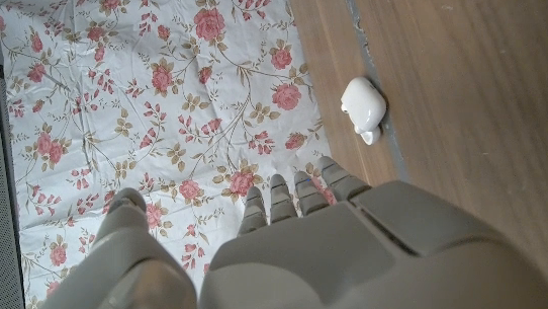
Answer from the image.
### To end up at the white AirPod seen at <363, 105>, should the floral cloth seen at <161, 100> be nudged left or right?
right

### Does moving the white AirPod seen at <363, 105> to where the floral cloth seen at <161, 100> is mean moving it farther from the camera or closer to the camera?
farther

